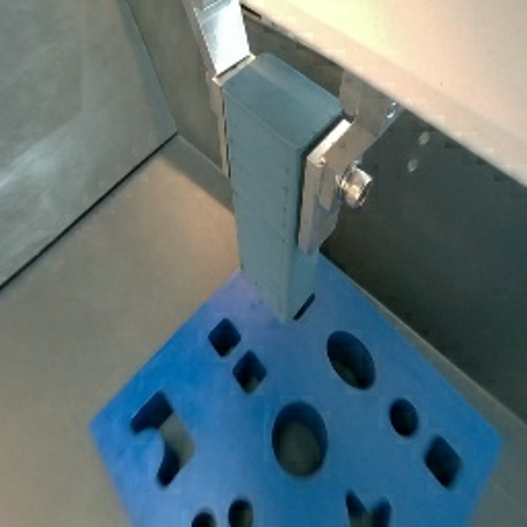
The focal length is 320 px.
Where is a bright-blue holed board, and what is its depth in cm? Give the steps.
Pixel: (202, 435)
Edges: (120, 392), (455, 392)
Size in the image = 455 - 120 = 335 px
Real size ≈ 27.2 cm
Depth = focal length · real size / size in the image = 320 · 27.2 / 335 = 26.0 cm
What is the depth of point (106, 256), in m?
0.386
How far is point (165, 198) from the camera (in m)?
0.424
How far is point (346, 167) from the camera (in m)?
0.106
